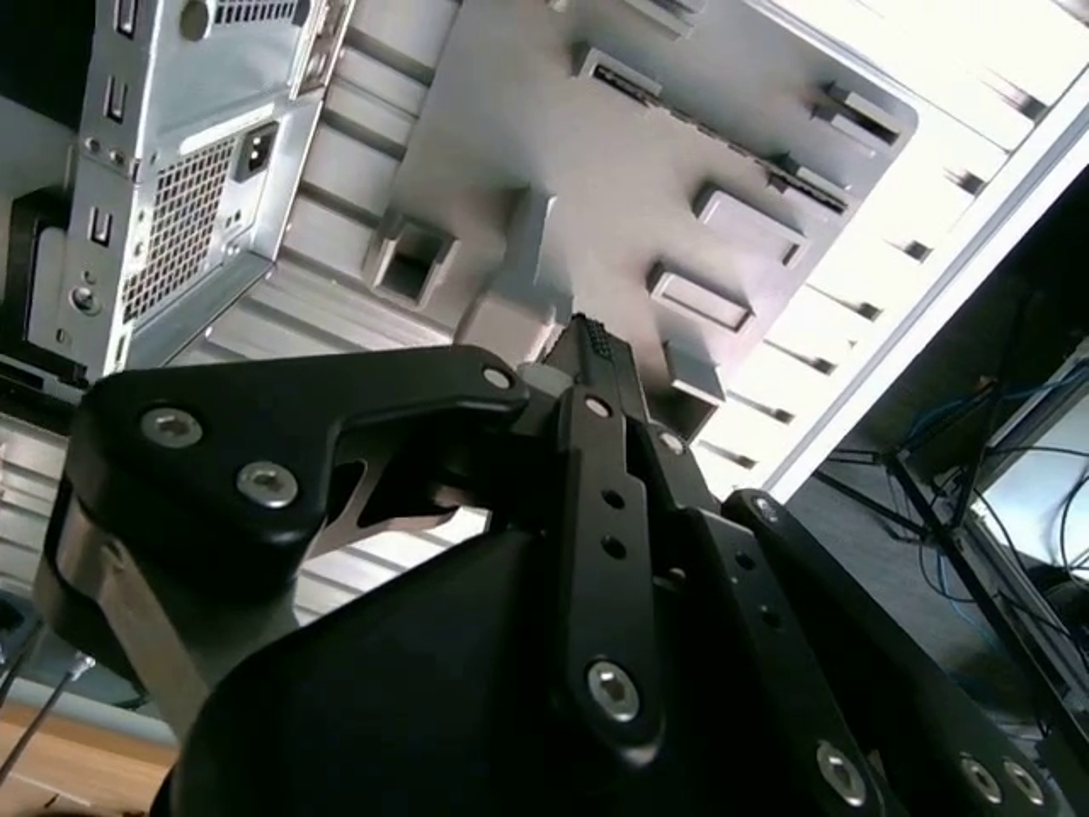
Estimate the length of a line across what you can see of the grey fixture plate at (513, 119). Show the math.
Actual span ≈ 21.6 cm
Opposite edges: (428, 101), (824, 251)
Span in pixels = √((824 - 428)² + (251 - 101)²) = 423 px
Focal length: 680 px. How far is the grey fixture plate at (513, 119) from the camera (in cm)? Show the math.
Depth = focal length · actual span / span in pixels = 680 · 21.6 / 423 = 34.7 cm
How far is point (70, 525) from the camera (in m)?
0.079
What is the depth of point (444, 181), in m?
0.345
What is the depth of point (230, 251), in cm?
33.3
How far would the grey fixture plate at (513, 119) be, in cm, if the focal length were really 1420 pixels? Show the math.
Depth = focal length · actual span / span in pixels = 1420 · 21.6 / 423 = 72.5 cm
